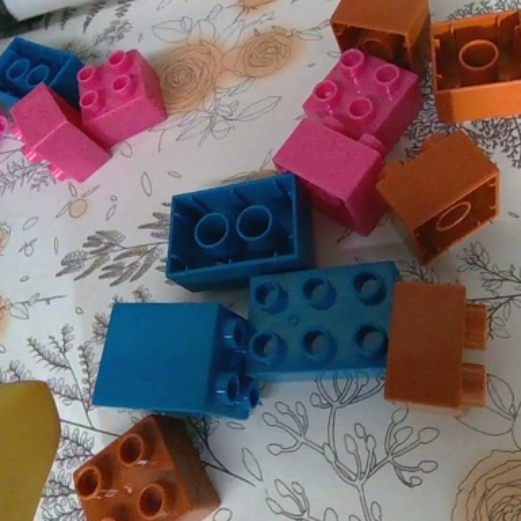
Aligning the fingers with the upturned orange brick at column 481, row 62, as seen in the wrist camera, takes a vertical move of 38 mm up.
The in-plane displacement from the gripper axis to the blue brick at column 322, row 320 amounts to 4 mm right and 27 mm down.
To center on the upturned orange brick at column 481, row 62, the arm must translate right.
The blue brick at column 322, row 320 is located 66 mm from the end effector's fingertips.
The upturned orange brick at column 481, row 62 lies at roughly 188 mm from the camera.
